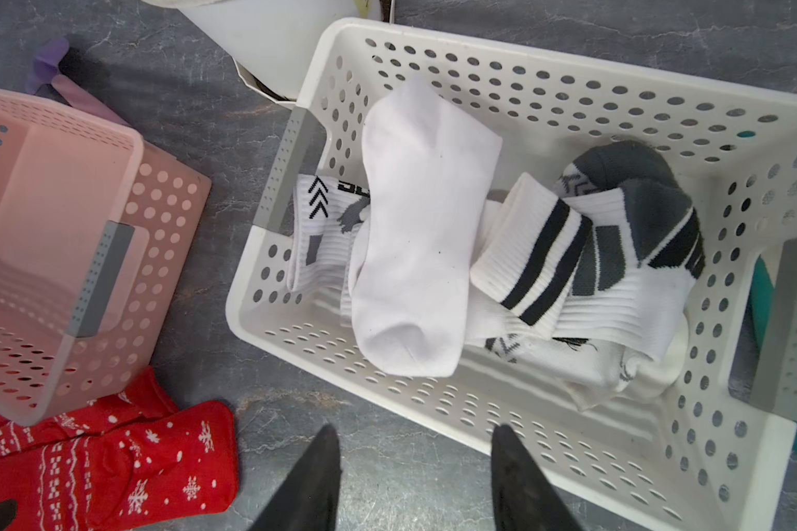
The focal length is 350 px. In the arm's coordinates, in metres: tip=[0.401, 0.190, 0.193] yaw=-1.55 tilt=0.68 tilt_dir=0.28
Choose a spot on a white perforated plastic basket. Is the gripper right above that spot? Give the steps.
White perforated plastic basket: pixel (554, 68)
Spot straight below the gripper: (460, 369)
Error right in the picture ≈ 0.064 m
Error up in the picture ≈ 0.168 m
Picture right, in the arm's axes = (cos(yaw), sin(yaw)) = (cos(-1.55), sin(-1.55)) = (0.021, -1.000)
Picture up, in the arm's axes = (-sin(yaw), cos(yaw)) = (1.000, 0.021)
Move = error right · picture right + error up · picture up = 0.064 · (0.021, -1.000) + 0.168 · (1.000, 0.021) = (0.169, -0.060) m
New position = tip + move = (0.401, 0.190) + (0.169, -0.060) = (0.570, 0.130) m
Distance to move = √(0.169² + (-0.060)²) = 0.179 m
Lined up (within 0.02 m)? 0.179 ≥ 0.02, so no
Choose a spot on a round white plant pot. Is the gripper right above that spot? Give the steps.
Round white plant pot: pixel (262, 16)
Spot straight below the gripper: (460, 369)
Error right in the picture ≈ -0.110 m
Error up in the picture ≈ 0.204 m
Picture right, in the arm's axes = (cos(yaw), sin(yaw)) = (cos(-1.55), sin(-1.55)) = (0.021, -1.000)
Picture up, in the arm's axes = (-sin(yaw), cos(yaw)) = (1.000, 0.021)
Move = error right · picture right + error up · picture up = -0.110 · (0.021, -1.000) + 0.204 · (1.000, 0.021) = (0.202, 0.114) m
New position = tip + move = (0.401, 0.190) + (0.202, 0.114) = (0.603, 0.304) m
Distance to move = √(0.202² + 0.114²) = 0.232 m
Lined up (within 0.02 m)? 0.232 ≥ 0.02, so no
